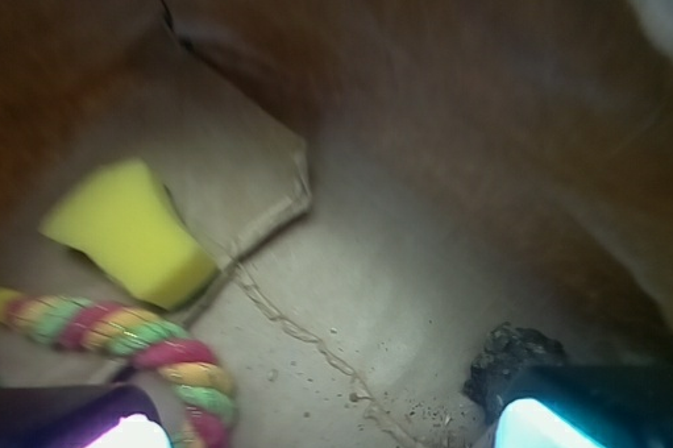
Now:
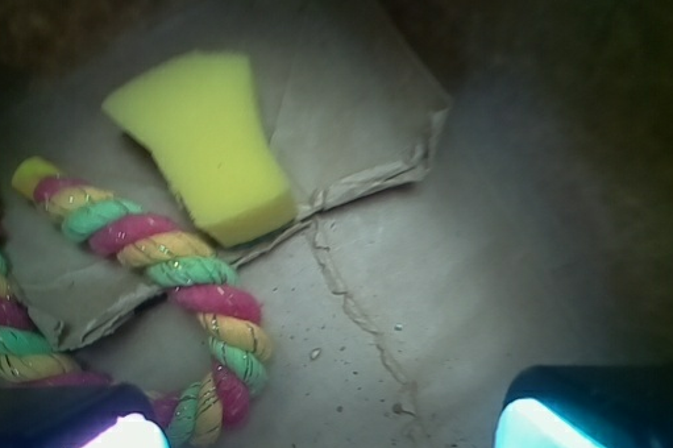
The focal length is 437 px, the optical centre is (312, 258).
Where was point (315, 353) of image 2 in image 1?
[271, 374]
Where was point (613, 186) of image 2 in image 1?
[452, 161]
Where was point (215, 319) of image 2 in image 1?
[172, 368]
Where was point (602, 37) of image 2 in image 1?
[387, 59]
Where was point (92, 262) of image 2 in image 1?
[65, 357]
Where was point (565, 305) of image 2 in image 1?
[462, 266]
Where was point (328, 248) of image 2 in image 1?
[256, 285]
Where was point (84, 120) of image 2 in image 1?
[33, 248]
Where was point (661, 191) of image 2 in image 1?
[481, 152]
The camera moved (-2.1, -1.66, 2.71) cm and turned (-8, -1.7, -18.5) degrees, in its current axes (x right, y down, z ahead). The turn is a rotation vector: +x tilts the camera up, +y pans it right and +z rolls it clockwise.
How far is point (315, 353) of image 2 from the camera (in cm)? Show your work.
In image 1: (271, 374)
Lens distortion: small
With the camera's turn undone = (271, 374) rotated by (8, 1.7, 18.5) degrees = (261, 295)
Disparity in y = 295 - 353 = -58 px
Pixels from centre = 295 - 258 = 37 px
Depth = (focal length * move down - pixels from centre * move ahead) / disparity = (437 * (-1.66) - 37 * 2.71) / (-58) = (-725.42 - 100.27) / (-58) = -825.69 / (-58) = 14.2 cm
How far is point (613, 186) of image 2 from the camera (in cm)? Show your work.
In image 1: (452, 161)
Lens distortion: too large to triangulate
Estimated depth: about 12.3 cm
